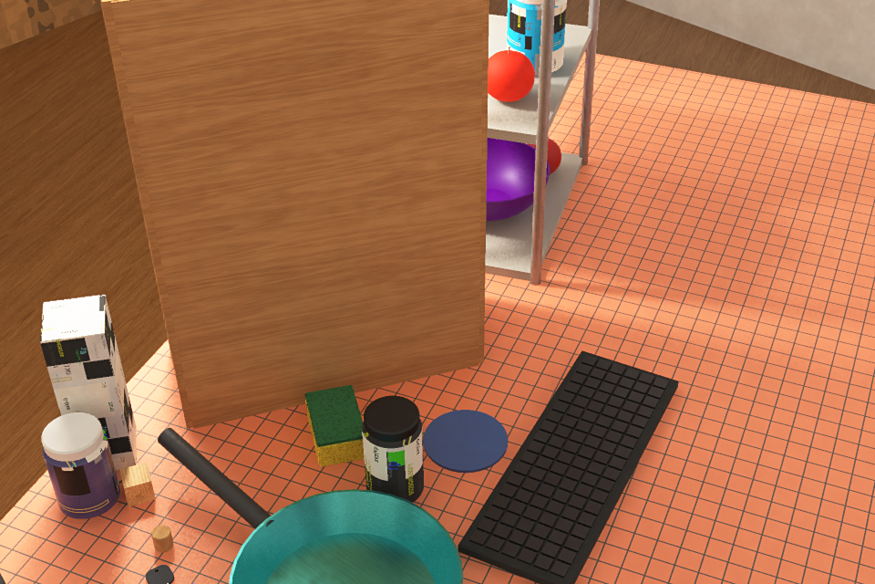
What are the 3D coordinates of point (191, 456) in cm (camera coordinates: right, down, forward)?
(-27.4, 18.3, 134.1)

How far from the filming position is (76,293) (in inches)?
120.75

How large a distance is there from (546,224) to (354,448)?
526 millimetres

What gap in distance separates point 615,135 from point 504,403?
67.1 cm

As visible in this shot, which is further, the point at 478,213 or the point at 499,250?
the point at 499,250

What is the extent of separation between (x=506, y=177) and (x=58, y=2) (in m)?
2.899

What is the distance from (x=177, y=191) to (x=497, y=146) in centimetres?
69.9

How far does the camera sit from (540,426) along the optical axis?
1.445 m

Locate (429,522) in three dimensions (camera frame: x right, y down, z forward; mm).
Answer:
(-8, 248, 1296)

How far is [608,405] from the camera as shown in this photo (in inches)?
57.92

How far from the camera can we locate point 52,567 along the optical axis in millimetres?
1306

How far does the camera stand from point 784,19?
3.948 meters

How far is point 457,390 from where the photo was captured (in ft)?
4.977

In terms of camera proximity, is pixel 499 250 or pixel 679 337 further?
pixel 499 250

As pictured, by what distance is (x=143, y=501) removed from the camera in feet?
4.511

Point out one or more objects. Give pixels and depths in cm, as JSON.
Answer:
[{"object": "jar", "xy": [394, 447], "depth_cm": 130.0}, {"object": "keyboard", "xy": [570, 472], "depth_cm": 138.2}]

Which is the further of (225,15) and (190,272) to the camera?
(190,272)

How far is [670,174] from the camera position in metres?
1.899
